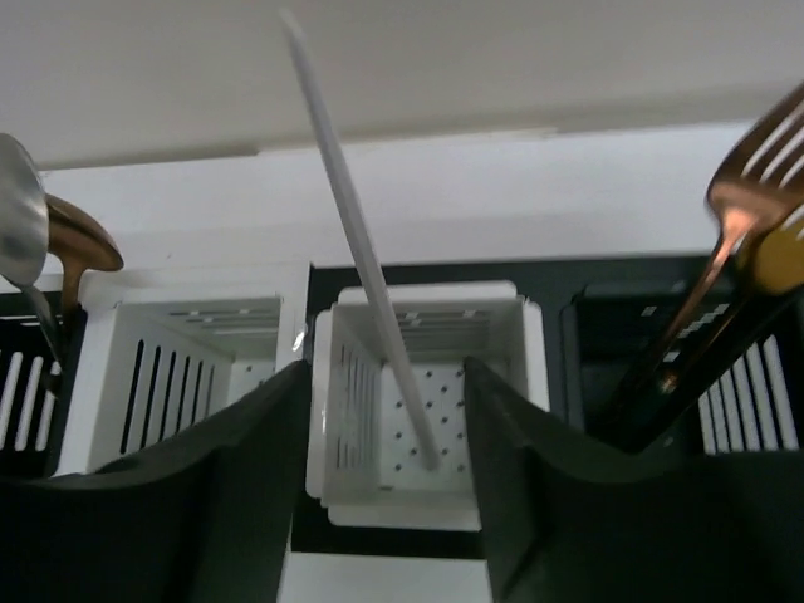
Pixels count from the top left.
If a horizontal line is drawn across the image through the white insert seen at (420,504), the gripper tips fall above it.
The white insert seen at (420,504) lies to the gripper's right.
